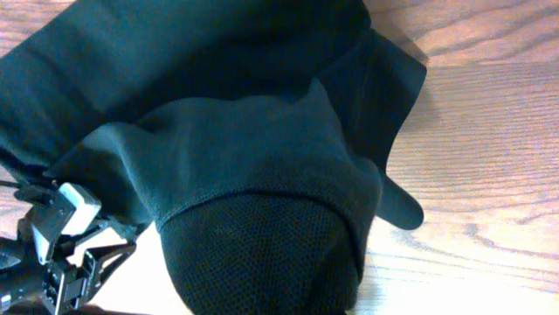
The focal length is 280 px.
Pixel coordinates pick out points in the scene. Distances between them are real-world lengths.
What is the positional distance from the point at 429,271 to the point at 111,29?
469mm

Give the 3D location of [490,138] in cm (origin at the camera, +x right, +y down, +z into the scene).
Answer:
(22.7, -1.8, 29.8)

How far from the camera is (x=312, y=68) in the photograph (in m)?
0.288

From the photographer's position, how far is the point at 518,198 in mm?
315

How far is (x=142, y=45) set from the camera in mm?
291

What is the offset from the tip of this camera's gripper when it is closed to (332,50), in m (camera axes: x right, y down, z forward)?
(0.056, -0.140, 0.188)

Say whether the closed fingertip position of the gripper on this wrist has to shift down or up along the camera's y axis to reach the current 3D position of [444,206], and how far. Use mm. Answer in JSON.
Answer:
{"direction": "down", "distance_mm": 25}

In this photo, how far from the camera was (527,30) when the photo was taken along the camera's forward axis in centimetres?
26.1

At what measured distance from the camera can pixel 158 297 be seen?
0.452 m

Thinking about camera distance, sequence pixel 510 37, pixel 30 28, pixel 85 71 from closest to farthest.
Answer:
pixel 510 37 < pixel 85 71 < pixel 30 28

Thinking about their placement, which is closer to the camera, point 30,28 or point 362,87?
point 362,87

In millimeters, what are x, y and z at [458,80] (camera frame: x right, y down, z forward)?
(184, -76, 284)

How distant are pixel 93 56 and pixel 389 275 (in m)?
0.442

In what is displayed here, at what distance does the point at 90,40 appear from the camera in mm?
297

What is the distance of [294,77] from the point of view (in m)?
0.293

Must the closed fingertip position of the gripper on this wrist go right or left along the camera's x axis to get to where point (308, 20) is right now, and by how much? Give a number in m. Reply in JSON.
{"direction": "right", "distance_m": 0.031}

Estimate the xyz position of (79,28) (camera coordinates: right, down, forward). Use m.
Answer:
(-0.207, -0.134, 0.295)

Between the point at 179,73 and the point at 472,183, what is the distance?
1.129 feet

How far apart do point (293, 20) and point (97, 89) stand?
0.223 m

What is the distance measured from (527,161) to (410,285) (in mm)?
204

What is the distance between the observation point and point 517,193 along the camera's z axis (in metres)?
0.314

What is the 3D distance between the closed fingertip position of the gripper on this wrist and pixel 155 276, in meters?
0.419

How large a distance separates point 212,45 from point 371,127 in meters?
0.186

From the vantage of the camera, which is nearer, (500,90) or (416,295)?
(500,90)

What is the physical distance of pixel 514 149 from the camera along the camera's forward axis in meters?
0.298

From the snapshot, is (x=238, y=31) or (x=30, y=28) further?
(x=30, y=28)

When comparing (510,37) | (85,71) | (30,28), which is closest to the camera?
(510,37)
